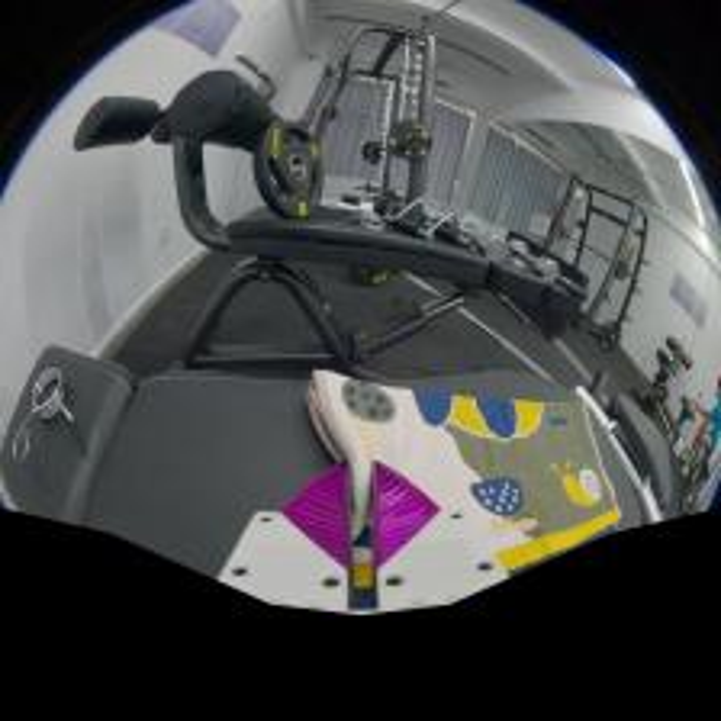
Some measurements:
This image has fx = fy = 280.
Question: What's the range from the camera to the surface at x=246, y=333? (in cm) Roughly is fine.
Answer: ~120 centimeters

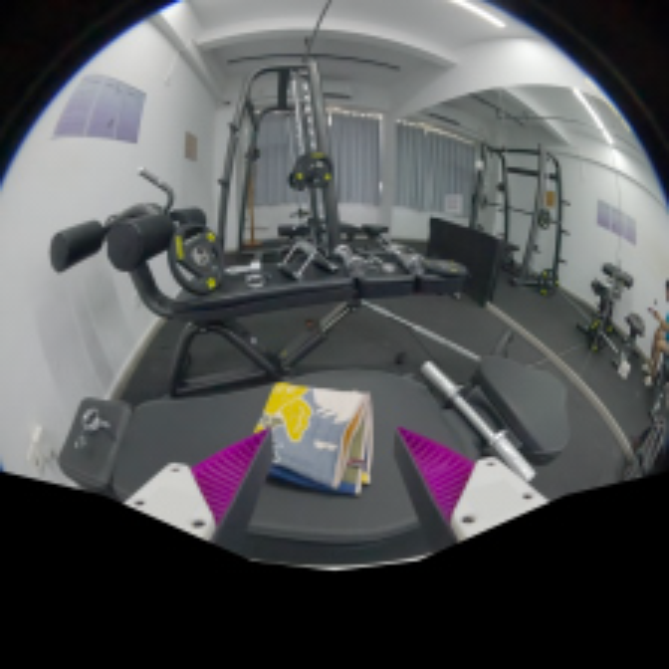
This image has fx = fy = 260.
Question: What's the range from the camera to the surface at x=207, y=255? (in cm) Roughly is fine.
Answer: ~82 centimeters

